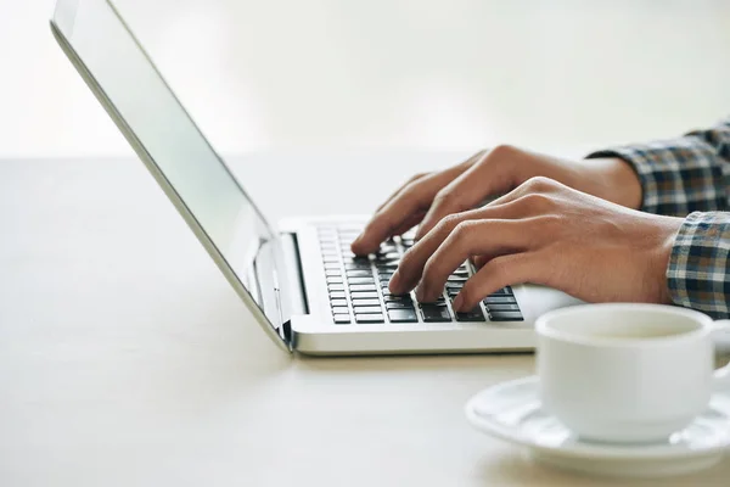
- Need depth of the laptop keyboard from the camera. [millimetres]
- 1173 mm.
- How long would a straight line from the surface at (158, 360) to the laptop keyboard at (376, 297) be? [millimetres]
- 162 mm.
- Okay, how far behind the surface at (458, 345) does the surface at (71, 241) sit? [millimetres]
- 289 mm.
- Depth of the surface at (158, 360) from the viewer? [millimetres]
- 1093 mm.
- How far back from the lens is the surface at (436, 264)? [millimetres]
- 1138 mm.
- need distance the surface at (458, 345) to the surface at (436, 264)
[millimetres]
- 69 mm.
